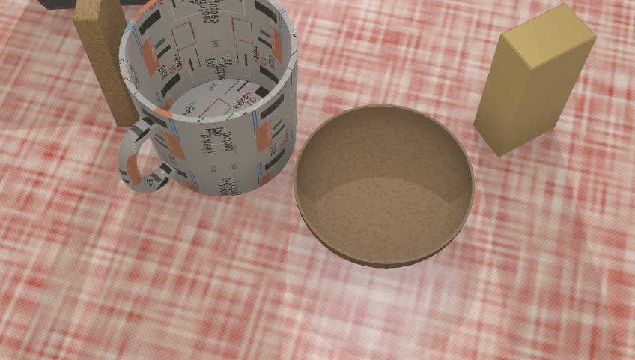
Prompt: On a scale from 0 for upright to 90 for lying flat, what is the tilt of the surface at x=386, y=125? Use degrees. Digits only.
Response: 33

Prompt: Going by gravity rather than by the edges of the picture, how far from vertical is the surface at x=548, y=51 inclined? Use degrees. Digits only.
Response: 90

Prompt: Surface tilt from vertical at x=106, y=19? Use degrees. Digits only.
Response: 0

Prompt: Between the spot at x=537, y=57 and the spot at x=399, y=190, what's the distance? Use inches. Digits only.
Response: 4

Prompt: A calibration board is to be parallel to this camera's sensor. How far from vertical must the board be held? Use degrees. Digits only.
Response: 61

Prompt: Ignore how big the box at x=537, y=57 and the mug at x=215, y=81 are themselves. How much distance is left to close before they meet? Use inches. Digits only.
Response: 4

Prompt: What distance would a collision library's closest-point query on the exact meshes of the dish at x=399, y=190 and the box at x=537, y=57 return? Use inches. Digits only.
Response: 1

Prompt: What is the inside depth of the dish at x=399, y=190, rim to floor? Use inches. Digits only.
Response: 1

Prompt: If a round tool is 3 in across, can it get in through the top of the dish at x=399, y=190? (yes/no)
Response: yes

